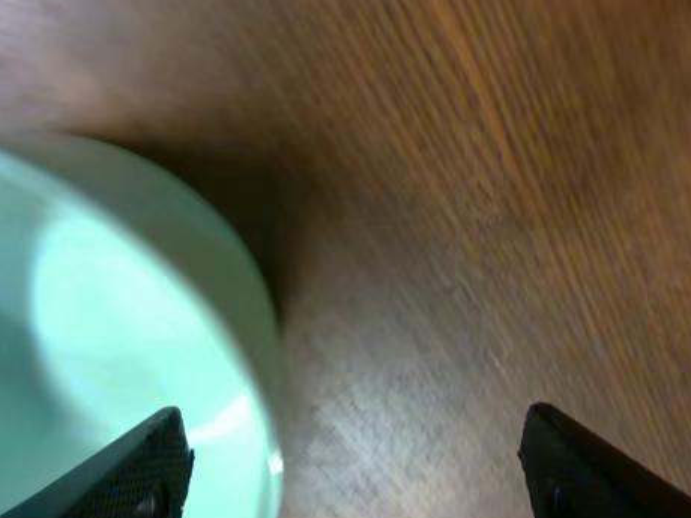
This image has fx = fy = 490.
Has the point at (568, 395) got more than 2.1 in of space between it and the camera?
Yes
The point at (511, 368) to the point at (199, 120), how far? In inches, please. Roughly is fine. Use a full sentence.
In the real scene, the point at (511, 368) and the point at (199, 120) are separated by 4 in, point to point.
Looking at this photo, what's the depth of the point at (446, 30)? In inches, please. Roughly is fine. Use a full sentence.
The point at (446, 30) is at a depth of 4 in.
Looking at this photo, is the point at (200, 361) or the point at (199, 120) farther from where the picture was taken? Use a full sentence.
In terms of distance to the camera, between the point at (200, 361) and the point at (199, 120) the larger belongs to the point at (200, 361).
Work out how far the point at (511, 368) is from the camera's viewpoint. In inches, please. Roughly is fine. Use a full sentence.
The camera's distance to the point at (511, 368) comes out to 5 in.
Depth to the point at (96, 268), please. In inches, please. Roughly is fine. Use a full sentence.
The point at (96, 268) sits 5 in from the camera.
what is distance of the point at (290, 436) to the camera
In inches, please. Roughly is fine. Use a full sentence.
In camera coordinates, the point at (290, 436) has a depth of 6 in.
